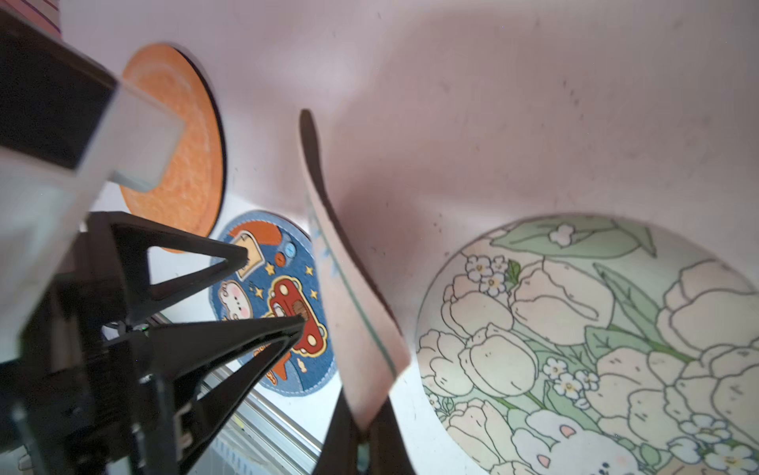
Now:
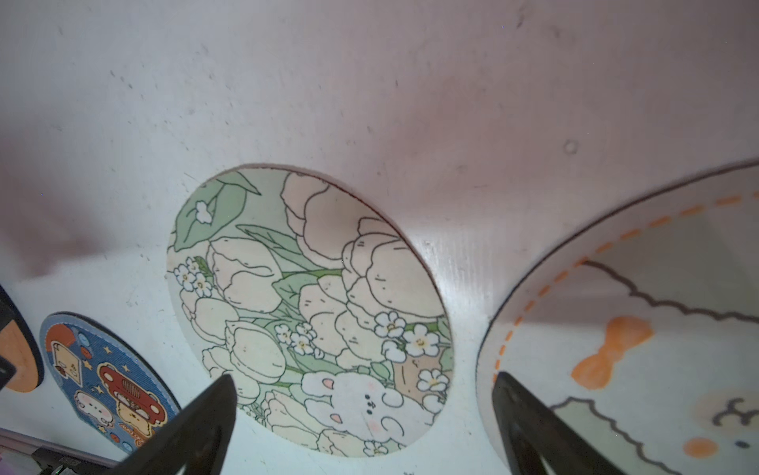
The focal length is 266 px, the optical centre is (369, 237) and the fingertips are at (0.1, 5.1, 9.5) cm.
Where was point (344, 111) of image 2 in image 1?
out of view
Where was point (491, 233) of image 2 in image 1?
out of view
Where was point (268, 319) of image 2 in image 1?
[548, 348]
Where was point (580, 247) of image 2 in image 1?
out of view
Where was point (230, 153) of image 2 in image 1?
[644, 208]
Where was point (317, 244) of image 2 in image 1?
[684, 326]
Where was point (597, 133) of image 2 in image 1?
out of view
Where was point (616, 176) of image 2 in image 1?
out of view
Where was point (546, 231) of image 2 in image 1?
out of view
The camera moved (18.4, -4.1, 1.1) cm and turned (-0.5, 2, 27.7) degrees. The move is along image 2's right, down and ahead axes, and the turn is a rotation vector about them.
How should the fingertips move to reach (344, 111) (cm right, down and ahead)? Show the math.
In image 1: out of view, so can't triangulate
Estimated depth: about 10.8 cm
Right of the camera: about -1.0 cm
Down from the camera: about -4.7 cm
From the fingertips = (right, down, depth) - fingertips = (-1.0, -4.7, 10.8) - (0.1, 5.1, 9.5) = (-1.1, -9.8, 1.3) cm
Between the fingers? no
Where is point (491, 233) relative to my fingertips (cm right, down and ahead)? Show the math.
In image 1: out of view, so can't triangulate
Estimated depth: about 10.6 cm
Right of the camera = (x - centre x) * depth / focal length = (491 - 369) * 10.6 / 266 = 4.9 cm
Down from the camera = (y - centre y) * depth / focal length = (233 - 237) * 10.6 / 266 = -0.2 cm
From the fingertips = (right, down, depth) - fingertips = (4.9, -0.2, 10.6) - (0.1, 5.1, 9.5) = (4.8, -5.3, 1.1) cm
Between the fingers? no
